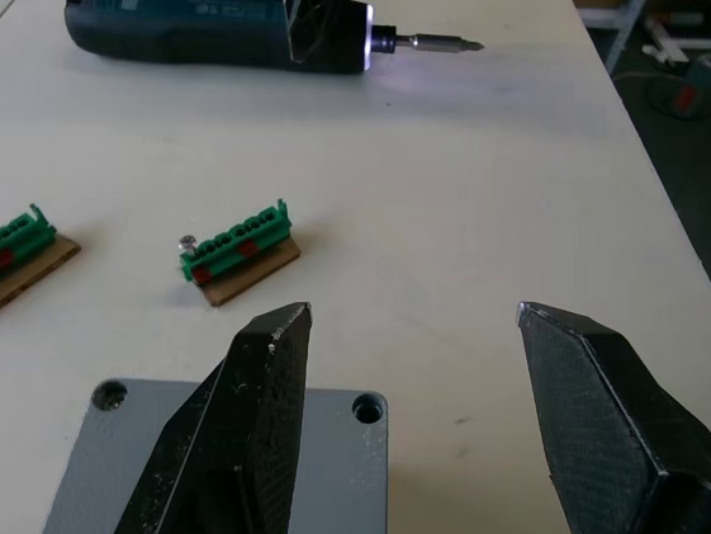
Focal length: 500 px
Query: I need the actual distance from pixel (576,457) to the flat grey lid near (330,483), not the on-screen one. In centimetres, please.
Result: 5.6 centimetres
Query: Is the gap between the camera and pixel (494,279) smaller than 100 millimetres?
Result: nope
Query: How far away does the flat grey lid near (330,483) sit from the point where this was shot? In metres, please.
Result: 0.109 metres
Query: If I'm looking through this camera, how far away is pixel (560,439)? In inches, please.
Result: 3.1 inches
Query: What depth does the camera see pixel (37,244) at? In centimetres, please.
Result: 20.5 centimetres
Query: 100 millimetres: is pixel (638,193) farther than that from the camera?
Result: yep
